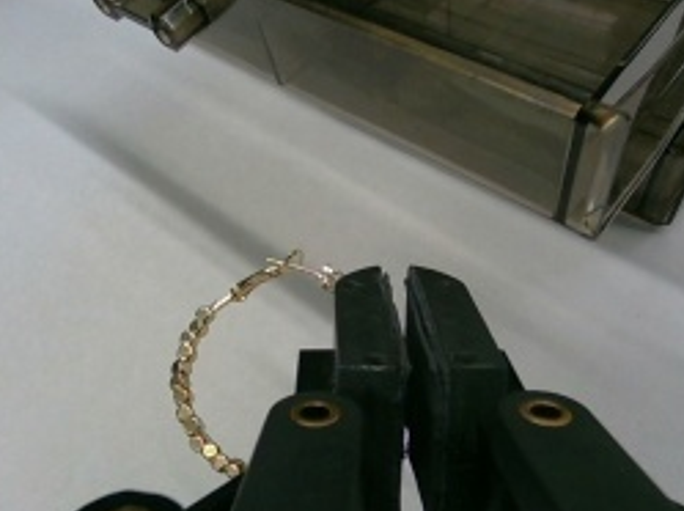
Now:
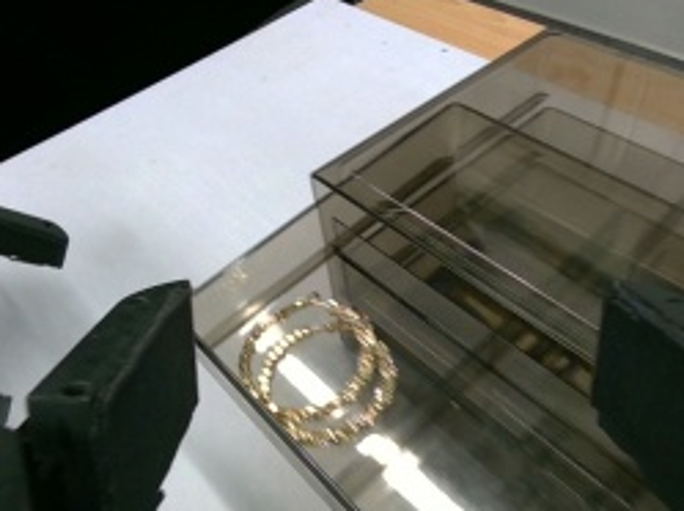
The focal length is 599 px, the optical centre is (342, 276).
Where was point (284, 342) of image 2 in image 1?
out of view
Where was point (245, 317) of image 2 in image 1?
out of view
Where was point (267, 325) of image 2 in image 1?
out of view
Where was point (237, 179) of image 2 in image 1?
out of view
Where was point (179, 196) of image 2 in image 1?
out of view
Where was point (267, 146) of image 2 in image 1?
out of view
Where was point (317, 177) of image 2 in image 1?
out of view
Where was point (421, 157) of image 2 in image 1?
out of view
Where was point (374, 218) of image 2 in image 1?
out of view
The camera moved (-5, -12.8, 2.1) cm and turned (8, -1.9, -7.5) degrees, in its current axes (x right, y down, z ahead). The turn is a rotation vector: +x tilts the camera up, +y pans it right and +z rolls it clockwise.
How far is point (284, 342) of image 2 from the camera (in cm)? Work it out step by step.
Same point in image 1: out of view, so can't triangulate
Depth by eye: about 20.4 cm
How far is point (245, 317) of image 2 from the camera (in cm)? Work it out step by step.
Same point in image 1: out of view, so can't triangulate
Depth by eye: about 20.8 cm
